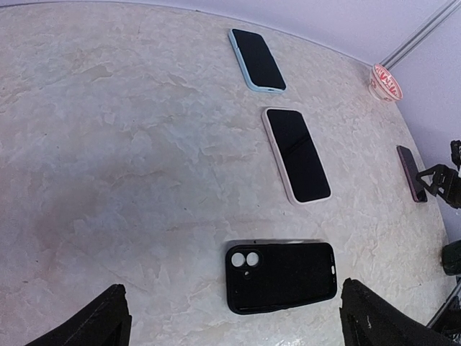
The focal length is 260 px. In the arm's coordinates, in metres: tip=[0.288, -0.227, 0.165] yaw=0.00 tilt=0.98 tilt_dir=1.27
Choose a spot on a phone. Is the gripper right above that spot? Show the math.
Phone: pixel (258, 65)
Spot straight below the gripper: (168, 294)
Gap right in the image: about 0.112 m
Gap up in the image: about 0.346 m
Image right, in the arm's axes = (cos(yaw), sin(yaw)) = (cos(0.00), sin(0.00)) = (1.000, 0.000)
Image up, in the arm's axes = (-sin(yaw), cos(yaw)) = (0.000, 1.000)
Move = gap right * image right + gap up * image up = 0.112 * (1.000, 0.000) + 0.346 * (0.000, 1.000) = (0.112, 0.346) m
Goal = tip + move = (0.288, -0.227) + (0.112, 0.346) = (0.400, 0.119) m
Length of the move = sqrt(0.112^2 + 0.346^2) = 0.364 m
Lined up (within 0.02 m)? 0.364 >= 0.02, so no
